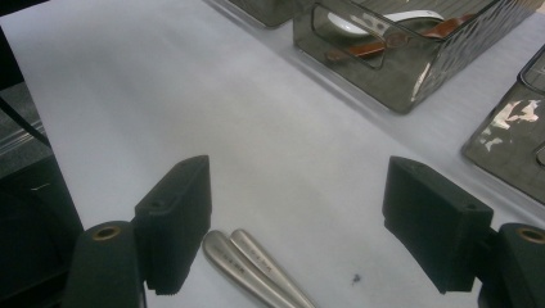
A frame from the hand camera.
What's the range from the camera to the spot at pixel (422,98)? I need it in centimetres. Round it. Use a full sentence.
The spot at pixel (422,98) has a depth from the camera of 24 centimetres.

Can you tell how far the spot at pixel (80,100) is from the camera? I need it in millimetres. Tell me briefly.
The spot at pixel (80,100) sits 291 millimetres from the camera.

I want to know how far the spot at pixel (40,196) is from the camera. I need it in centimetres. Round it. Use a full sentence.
Seen from the camera, the spot at pixel (40,196) lies at a depth of 36 centimetres.

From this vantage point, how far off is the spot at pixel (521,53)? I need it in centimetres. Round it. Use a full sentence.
The distance between the lens and the spot at pixel (521,53) is 28 centimetres.

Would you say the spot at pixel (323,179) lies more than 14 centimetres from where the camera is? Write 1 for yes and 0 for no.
1

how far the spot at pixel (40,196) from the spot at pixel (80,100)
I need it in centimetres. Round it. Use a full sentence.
The direct distance between the spot at pixel (40,196) and the spot at pixel (80,100) works out to 17 centimetres.

